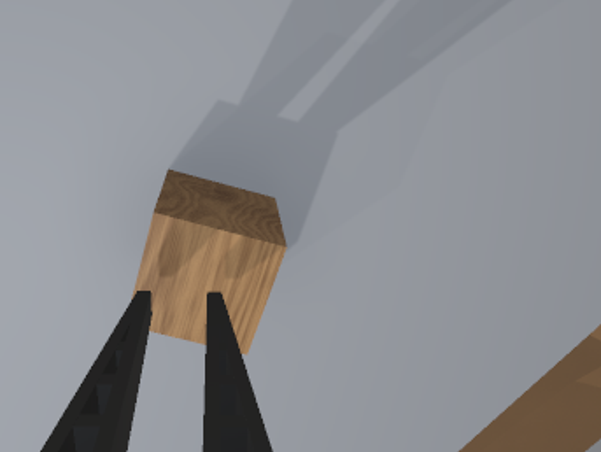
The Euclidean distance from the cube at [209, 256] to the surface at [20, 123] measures 3.4 inches.
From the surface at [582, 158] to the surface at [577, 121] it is 0.6 inches.
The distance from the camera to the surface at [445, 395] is 9.6 inches.
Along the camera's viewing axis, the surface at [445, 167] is 7.8 inches out.
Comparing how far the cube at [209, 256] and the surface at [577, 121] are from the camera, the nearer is the cube at [209, 256].
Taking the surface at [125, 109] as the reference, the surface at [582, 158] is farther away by 1.2 inches.
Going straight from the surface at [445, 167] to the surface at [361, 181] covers 1.2 inches.
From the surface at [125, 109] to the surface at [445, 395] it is 7.1 inches.
